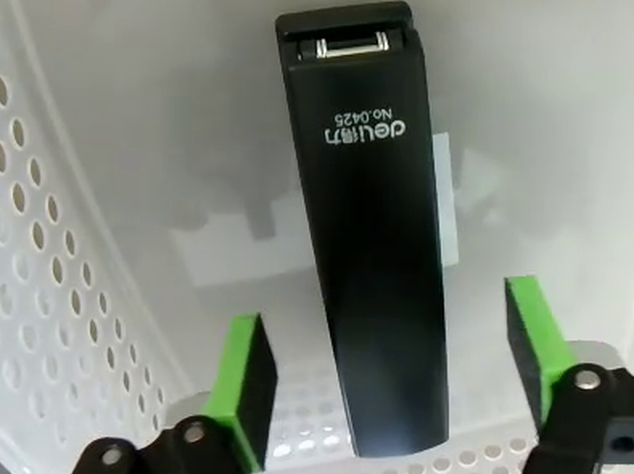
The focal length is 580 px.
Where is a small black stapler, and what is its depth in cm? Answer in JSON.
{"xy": [370, 243], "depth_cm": 14.0}
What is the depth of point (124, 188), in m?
0.16
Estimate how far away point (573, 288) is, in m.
0.21
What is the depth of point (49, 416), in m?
0.13
